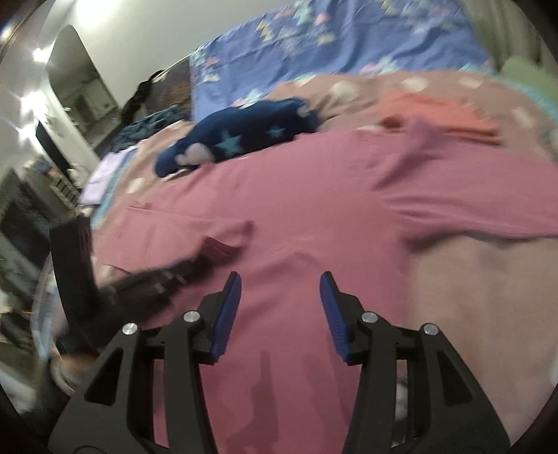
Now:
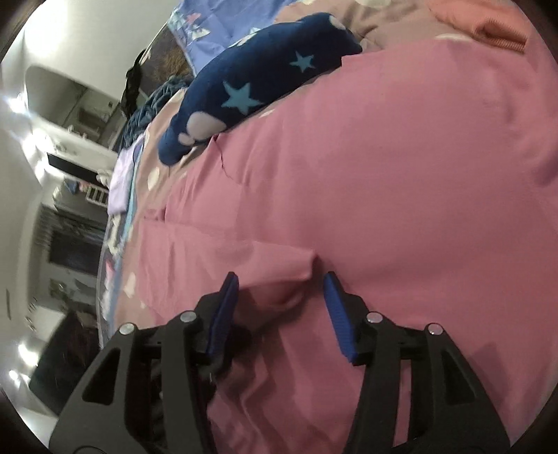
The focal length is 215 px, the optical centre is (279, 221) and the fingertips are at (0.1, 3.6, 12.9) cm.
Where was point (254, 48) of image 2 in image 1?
[249, 113]
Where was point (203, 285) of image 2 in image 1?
[175, 249]
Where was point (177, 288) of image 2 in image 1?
[150, 251]
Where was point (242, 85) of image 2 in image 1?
[234, 135]
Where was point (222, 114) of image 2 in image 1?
[214, 151]
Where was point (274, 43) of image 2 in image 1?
[262, 115]
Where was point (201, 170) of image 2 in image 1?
[191, 181]
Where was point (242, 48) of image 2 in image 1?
[241, 111]
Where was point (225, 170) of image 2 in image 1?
[209, 184]
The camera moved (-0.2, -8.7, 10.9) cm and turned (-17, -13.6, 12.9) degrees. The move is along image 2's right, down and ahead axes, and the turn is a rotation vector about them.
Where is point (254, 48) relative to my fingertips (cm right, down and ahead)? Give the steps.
In image 1: (249, 113)
Lens distortion: too large to triangulate
Depth ≈ 18.8 cm
Right of the camera ≈ -2.9 cm
Down from the camera ≈ -20.2 cm
Offset = (right, down, depth) - fingertips = (-2.9, -20.2, 18.8) - (0.1, 3.6, 12.9) = (-3.0, -23.8, 5.9) cm
Between the fingers? no
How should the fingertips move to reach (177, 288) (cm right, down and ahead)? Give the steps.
In image 1: (150, 251)
Lens distortion: large, but it has little effect on this depth
Corrected for the turn = (150, 251) rotated by (17, 13.6, -12.9) degrees = (215, 207)
Disparity in y = 207 - 288 = -81 px
Pixels from centre = 207 - 221 = -14 px
Depth = (focal length · move down - pixels from centre · move ahead) / disparity = (215 · (-8.7) - (-14) · 10.9) / (-81) = (-1870.5 - (-152.6)) / (-81) = -1717.9 / (-81) = 21.2 cm
Right of the camera ≈ -11.4 cm
Down from the camera ≈ 7.5 cm
Offset = (right, down, depth) - fingertips = (-11.4, 7.5, 21.2) - (0.1, 3.6, 12.9) = (-11.5, 3.9, 8.3) cm
Between the fingers? no
